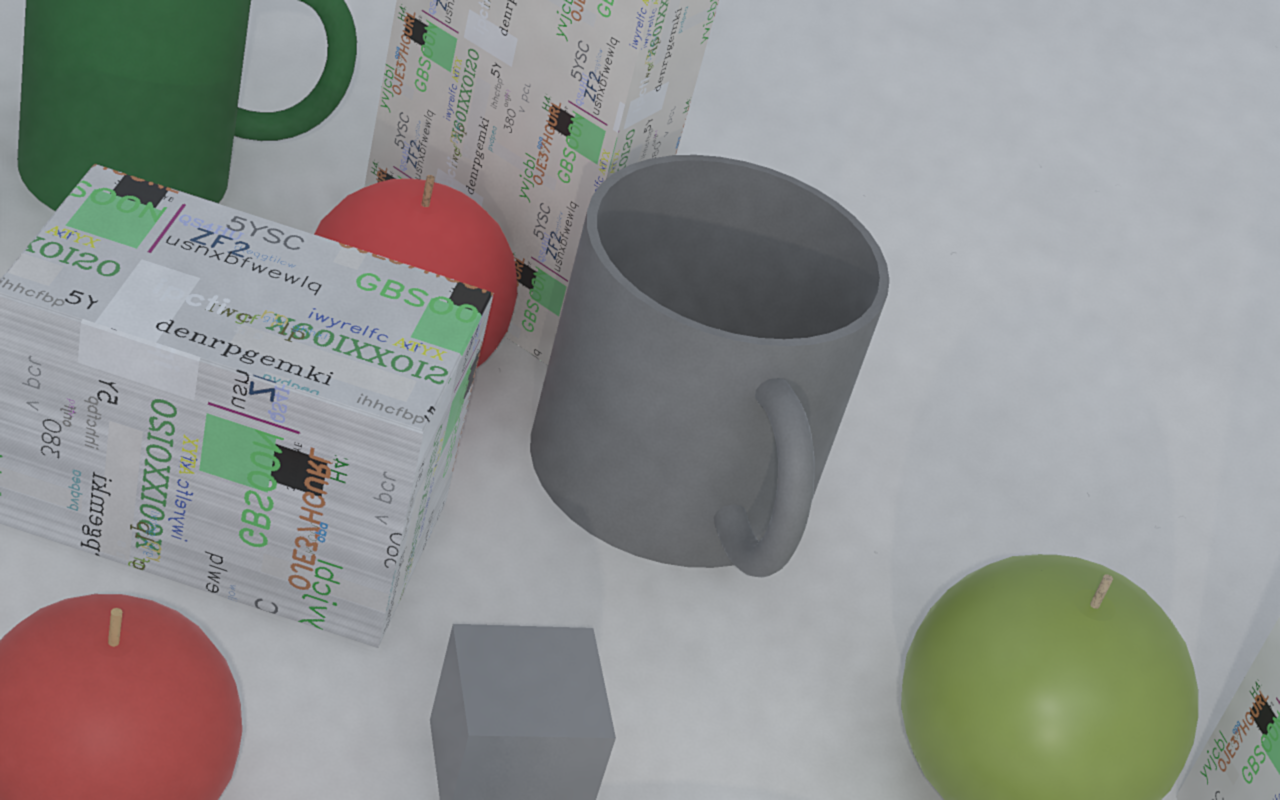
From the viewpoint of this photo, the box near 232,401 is 57.4cm away.
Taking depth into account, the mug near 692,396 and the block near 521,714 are 11.4cm apart.
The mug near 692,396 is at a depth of 62.8cm.
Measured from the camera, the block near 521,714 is 55.9cm away.
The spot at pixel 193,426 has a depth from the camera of 58.2cm.
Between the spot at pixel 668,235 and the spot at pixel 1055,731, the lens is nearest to the spot at pixel 1055,731.
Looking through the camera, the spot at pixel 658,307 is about 61.7cm away.
